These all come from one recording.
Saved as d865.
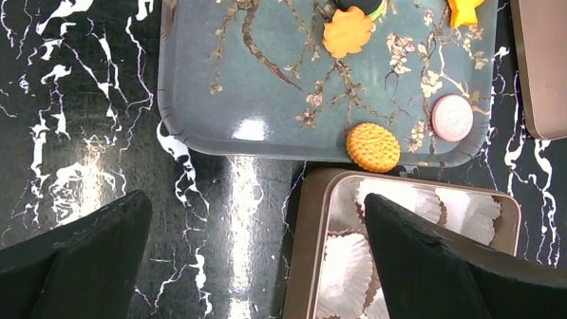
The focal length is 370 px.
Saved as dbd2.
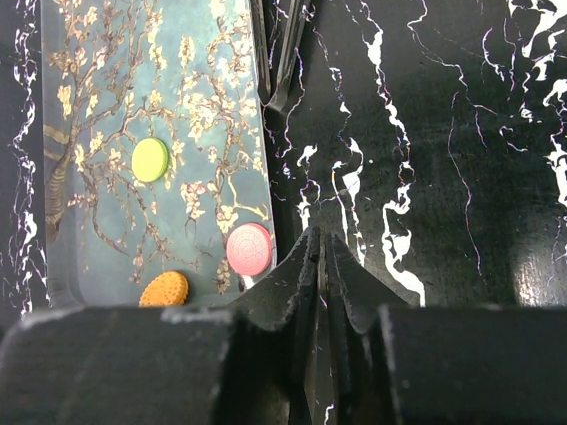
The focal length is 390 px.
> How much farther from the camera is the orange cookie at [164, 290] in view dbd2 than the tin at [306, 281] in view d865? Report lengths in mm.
69 mm
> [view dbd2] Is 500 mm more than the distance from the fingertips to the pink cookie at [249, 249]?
Yes
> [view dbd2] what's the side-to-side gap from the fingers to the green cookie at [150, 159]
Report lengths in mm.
172 mm left
